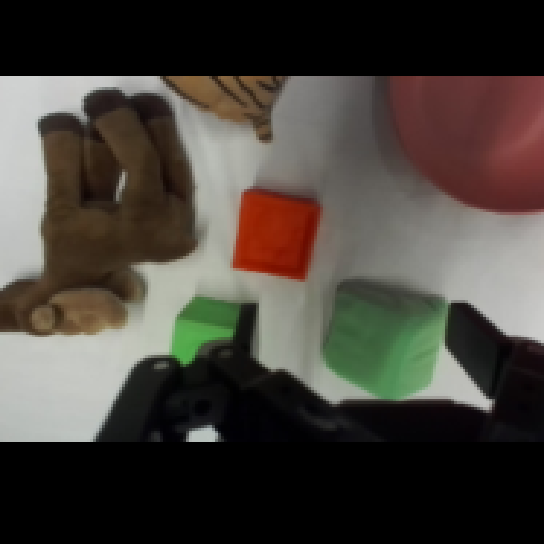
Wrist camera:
(1) From where the camera is, is pixel <65, 155> the more distant one compared to pixel <68, 370>?
Solution: No
(2) Could you check if pixel <208, 411> is closer to the camera than 60mm?
Solution: No
(3) Determine whether the red cube is positioned at a distance of less than 410mm from the camera. Write skip for anything that's not in the picture.
Solution: Yes
(4) Find the smooth salmon-pink bowl. Give the pixel, then the depth in millimeters. Write skip for anything that's not in the picture.
Solution: <507, 138>, 261mm
